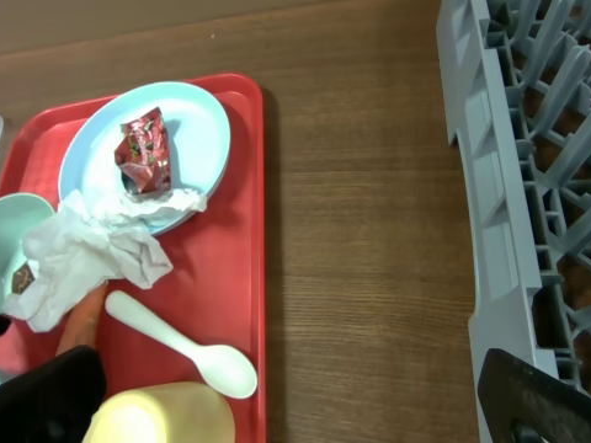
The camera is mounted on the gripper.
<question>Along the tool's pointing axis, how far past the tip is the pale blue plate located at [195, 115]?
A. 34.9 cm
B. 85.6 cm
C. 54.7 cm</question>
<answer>A</answer>
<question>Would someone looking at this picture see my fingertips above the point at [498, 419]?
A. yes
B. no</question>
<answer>A</answer>
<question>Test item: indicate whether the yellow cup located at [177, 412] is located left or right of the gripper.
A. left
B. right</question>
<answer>A</answer>
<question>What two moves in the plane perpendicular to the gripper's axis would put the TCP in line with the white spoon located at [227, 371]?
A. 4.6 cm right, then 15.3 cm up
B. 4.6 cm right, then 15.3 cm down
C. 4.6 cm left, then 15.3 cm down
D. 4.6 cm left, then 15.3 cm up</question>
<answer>C</answer>
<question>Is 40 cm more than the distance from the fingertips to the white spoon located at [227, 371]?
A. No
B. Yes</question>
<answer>B</answer>
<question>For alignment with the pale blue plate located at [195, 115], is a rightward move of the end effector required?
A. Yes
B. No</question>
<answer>B</answer>
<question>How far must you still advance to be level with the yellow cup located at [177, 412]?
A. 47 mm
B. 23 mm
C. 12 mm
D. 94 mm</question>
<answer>D</answer>
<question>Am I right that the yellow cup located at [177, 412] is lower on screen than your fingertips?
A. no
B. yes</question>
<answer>B</answer>
